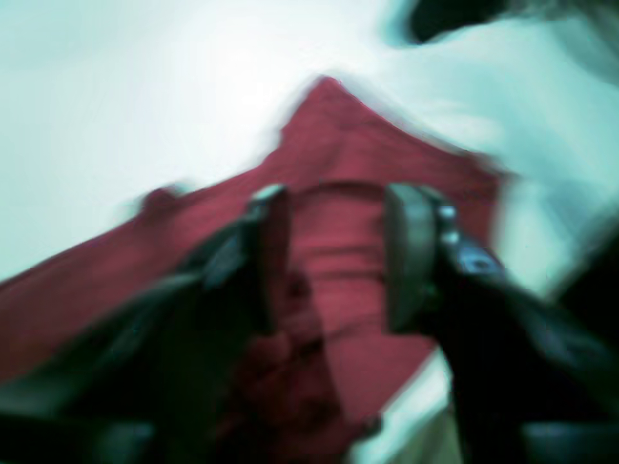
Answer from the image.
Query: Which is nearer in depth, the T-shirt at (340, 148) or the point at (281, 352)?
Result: That's the point at (281, 352).
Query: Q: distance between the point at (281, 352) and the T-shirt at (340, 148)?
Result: It's about 17.0 centimeters.
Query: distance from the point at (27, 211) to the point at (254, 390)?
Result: Looks like 18.4 centimeters.
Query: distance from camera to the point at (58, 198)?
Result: 24.8 centimeters, roughly.
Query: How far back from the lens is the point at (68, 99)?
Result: Maybe 28.4 centimeters.
